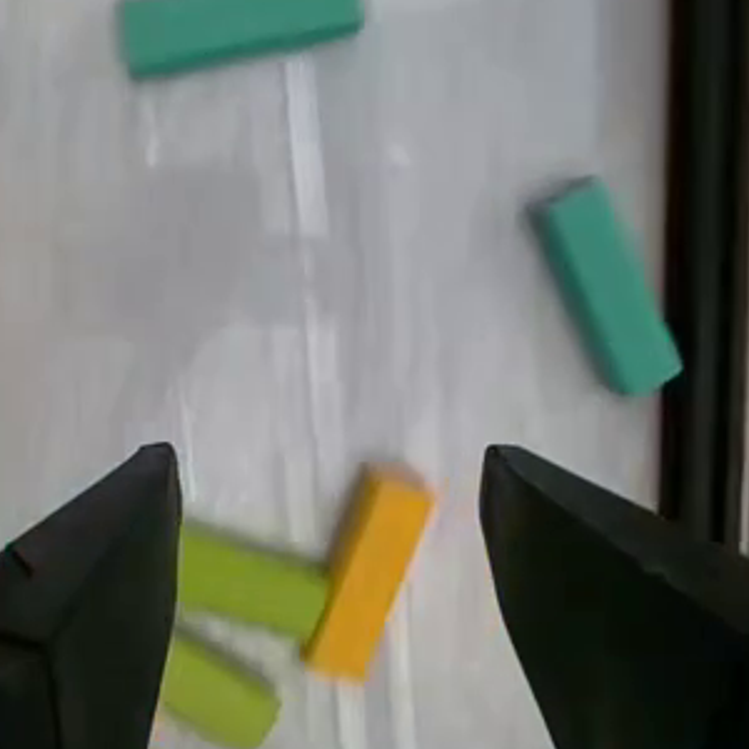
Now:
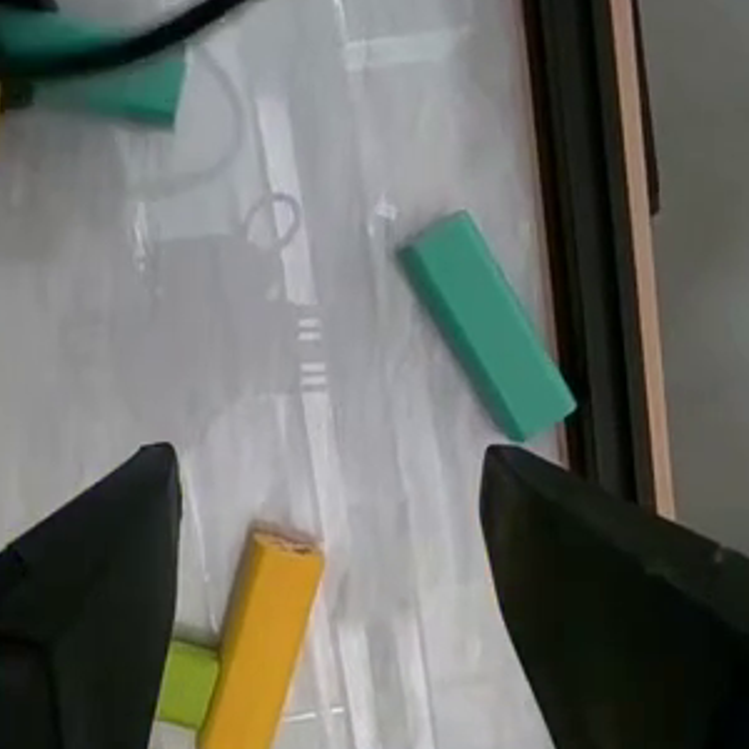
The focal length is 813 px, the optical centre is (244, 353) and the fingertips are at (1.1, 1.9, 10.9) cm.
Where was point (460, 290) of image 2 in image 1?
[588, 254]
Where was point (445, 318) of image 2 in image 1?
[570, 278]
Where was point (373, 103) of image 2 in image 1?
[518, 63]
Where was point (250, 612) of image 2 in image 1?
[364, 539]
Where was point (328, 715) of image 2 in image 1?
[420, 638]
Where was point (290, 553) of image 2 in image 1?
[403, 488]
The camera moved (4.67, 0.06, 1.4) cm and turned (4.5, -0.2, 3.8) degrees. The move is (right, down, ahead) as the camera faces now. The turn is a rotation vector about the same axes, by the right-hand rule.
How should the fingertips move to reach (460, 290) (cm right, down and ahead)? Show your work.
Match in image 1: (588, 254)
Lens distortion: small
With the camera's turn undone = (588, 254) rotated by (-4.5, 0.2, -3.8) degrees = (584, 296)
Shift in x = 584 - 460 = 124 px
Pixels from centre = 584 - 244 = 340 px
Depth = (focal length * move right - pixels from centre * move ahead) / shift = (813 * 4.67 - 340 * 1.4) / 124 = (3796.71 - 476) / 124 = 3320.71 / 124 = 26.8 cm
Right of the camera = (x - centre x) * depth / focal length = (460 - 244) * 26.8 / 813 = 7.1 cm
Down from the camera = (y - centre y) * depth / focal length = (290 - 353) * 26.8 / 813 = -2.1 cm
From the fingertips = (right, down, depth) - fingertips = (7.1, -2.1, 26.8) - (1.1, 1.9, 10.9) = (6.0, -4.0, 15.9) cm
If I closed now, would that point be between the fingertips? no
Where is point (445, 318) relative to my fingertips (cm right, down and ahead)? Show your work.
Match in image 1: (570, 278)
Lens distortion: small
With the camera's turn undone = (570, 278) rotated by (-4.5, 0.2, -3.8) degrees = (568, 321)
Shift in x = 568 - 445 = 123 px
Pixels from centre = 568 - 244 = 324 px
Depth = (focal length * move right - pixels from centre * move ahead) / shift = (813 * 4.67 - 324 * 1.4) / 123 = (3796.71 - 453.6) / 123 = 3343.11 / 123 = 27.2 cm
Right of the camera = (x - centre x) * depth / focal length = (445 - 244) * 27.2 / 813 = 6.7 cm
Down from the camera = (y - centre y) * depth / focal length = (318 - 353) * 27.2 / 813 = -1.2 cm
From the fingertips = (right, down, depth) - fingertips = (6.7, -1.2, 27.2) - (1.1, 1.9, 10.9) = (5.6, -3.1, 16.3) cm
If I closed now, would that point be between the fingertips? no
